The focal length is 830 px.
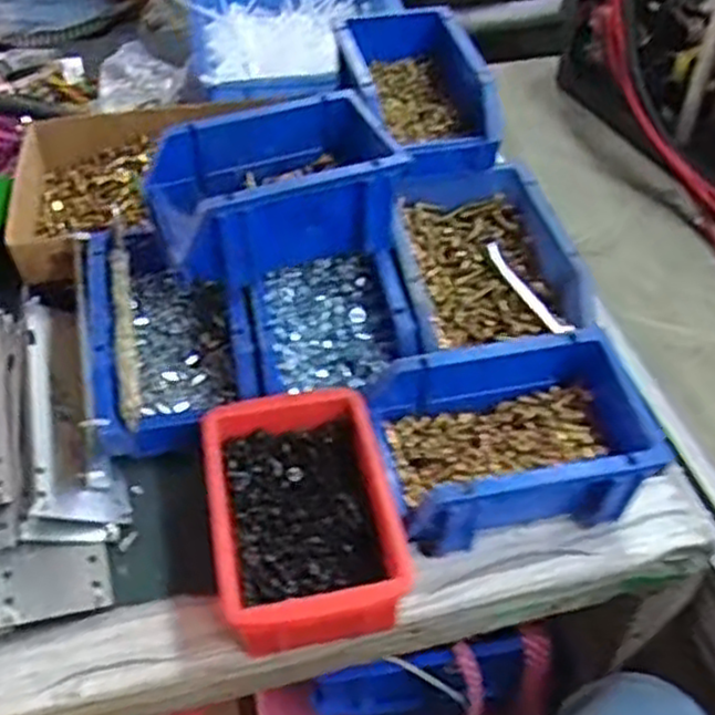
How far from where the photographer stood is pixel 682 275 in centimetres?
69.9

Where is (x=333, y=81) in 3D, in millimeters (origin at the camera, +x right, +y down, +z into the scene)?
(-20, -235, 706)

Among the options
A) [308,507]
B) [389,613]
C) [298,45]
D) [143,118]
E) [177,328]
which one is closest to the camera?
[389,613]

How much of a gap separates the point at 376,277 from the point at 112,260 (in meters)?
0.182

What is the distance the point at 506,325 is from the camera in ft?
1.866

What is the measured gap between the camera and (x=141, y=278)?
60.8cm

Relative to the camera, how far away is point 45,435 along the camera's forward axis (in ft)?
1.666

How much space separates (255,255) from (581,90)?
1.902 feet

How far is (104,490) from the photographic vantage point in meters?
0.506

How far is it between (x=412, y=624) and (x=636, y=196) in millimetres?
492

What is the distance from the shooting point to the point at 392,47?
0.708 meters

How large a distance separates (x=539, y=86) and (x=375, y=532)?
61.7cm

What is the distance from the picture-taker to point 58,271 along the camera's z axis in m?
0.599

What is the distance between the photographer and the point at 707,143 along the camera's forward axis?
2.665 feet

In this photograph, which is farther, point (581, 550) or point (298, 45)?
point (298, 45)

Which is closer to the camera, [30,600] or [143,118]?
[30,600]

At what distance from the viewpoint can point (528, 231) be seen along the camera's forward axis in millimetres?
618

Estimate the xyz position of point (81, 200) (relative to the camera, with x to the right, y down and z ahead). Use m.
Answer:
(-0.227, -0.128, 0.680)

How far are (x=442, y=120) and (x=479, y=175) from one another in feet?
0.189

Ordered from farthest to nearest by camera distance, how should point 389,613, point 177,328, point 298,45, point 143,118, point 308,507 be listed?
point 298,45, point 143,118, point 177,328, point 308,507, point 389,613

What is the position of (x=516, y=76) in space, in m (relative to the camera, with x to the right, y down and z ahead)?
(0.175, -0.309, 0.910)

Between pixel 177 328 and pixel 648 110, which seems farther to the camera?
pixel 648 110

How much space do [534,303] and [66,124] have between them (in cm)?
42.7
